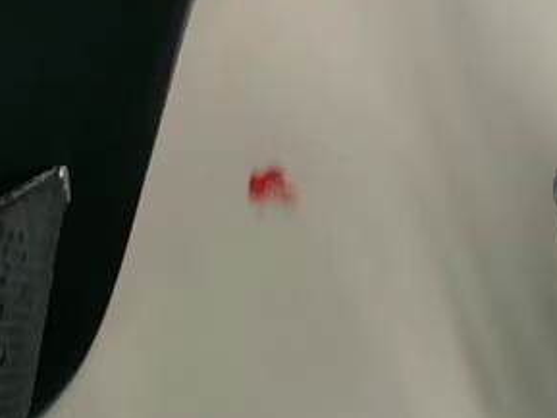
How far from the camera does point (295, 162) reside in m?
0.19

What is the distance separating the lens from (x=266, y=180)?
0.590ft

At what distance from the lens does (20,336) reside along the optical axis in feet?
0.28

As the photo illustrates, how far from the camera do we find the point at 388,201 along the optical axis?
0.21 m

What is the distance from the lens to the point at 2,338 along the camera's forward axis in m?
0.08
